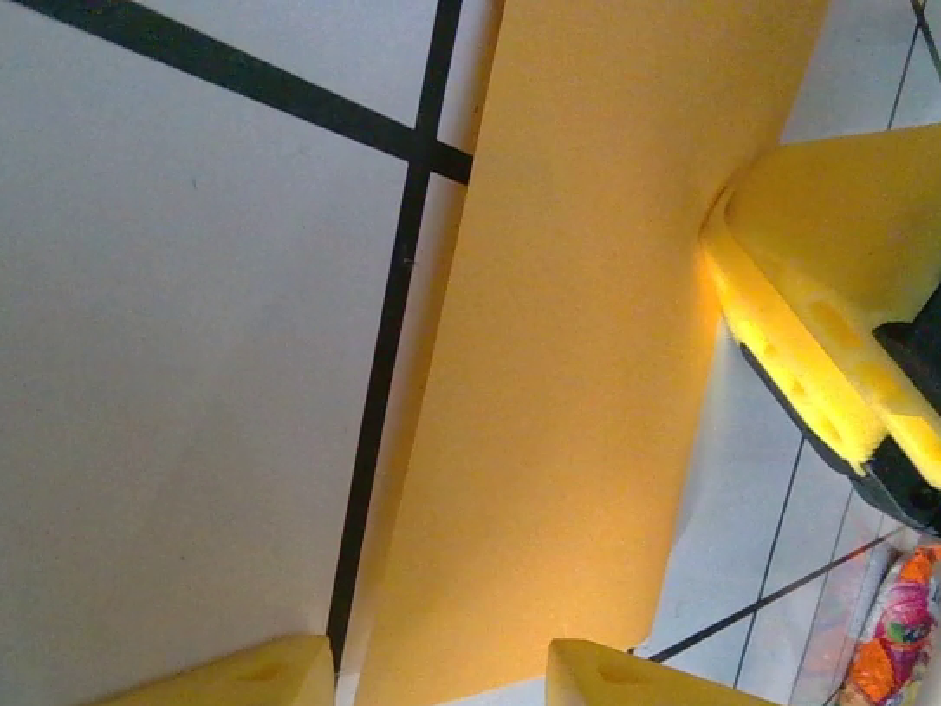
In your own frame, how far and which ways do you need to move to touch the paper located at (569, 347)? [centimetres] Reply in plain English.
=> Approximately 2.3 cm to the right, 3.1 cm up and 4.3 cm forward.
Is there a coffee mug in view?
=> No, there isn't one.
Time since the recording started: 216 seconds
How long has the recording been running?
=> 216 seconds
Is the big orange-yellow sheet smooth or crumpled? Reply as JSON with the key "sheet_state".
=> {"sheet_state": "smooth"}
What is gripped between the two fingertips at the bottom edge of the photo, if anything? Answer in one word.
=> Nothing
